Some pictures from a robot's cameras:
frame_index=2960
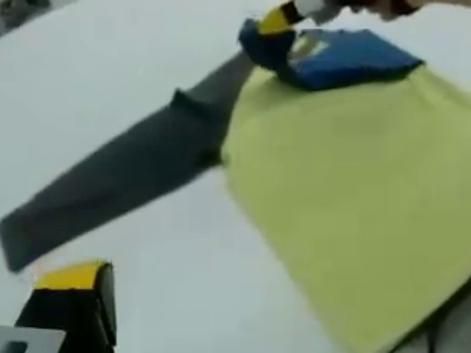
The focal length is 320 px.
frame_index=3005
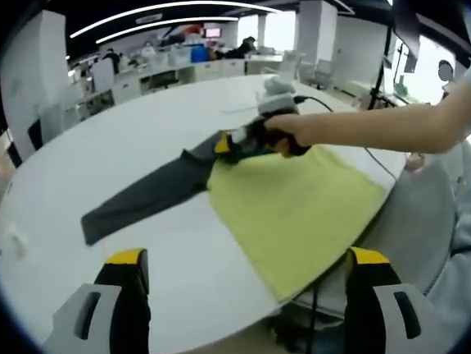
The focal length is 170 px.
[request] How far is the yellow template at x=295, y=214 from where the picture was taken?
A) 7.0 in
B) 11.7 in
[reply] B) 11.7 in
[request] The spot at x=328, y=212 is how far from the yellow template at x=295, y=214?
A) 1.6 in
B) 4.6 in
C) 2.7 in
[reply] C) 2.7 in
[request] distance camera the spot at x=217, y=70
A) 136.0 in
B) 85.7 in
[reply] B) 85.7 in
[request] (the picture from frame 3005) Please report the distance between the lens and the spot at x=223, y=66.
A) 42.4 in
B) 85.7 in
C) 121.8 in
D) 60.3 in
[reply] B) 85.7 in
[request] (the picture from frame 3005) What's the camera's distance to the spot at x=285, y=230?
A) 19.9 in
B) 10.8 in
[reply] B) 10.8 in
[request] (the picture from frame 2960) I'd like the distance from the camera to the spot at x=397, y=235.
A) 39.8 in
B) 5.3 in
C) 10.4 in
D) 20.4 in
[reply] C) 10.4 in
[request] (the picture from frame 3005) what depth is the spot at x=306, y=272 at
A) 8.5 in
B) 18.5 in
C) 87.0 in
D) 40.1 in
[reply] A) 8.5 in
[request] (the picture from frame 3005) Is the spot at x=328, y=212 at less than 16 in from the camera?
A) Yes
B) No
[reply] A) Yes
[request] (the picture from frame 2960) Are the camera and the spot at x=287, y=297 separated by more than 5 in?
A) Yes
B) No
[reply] A) Yes
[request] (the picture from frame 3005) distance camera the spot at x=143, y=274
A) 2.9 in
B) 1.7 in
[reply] A) 2.9 in
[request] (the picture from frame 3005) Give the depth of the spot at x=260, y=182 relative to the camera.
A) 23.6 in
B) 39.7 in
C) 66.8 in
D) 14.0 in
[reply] D) 14.0 in
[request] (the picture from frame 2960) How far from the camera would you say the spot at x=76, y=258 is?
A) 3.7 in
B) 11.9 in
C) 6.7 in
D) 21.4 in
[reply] B) 11.9 in
